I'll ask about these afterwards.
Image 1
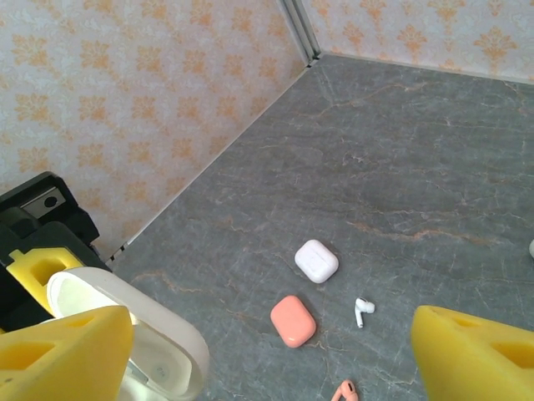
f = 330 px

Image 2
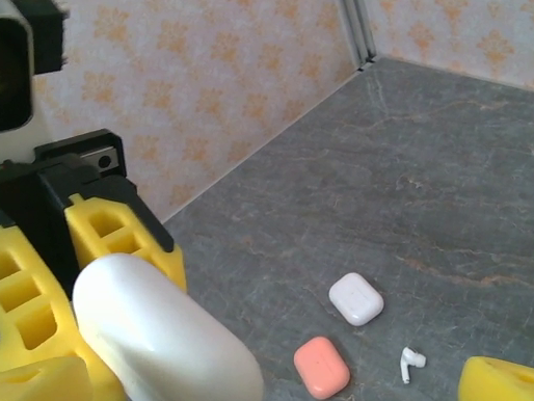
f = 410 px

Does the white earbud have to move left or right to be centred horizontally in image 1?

Left

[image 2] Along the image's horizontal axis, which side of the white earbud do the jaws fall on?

Left

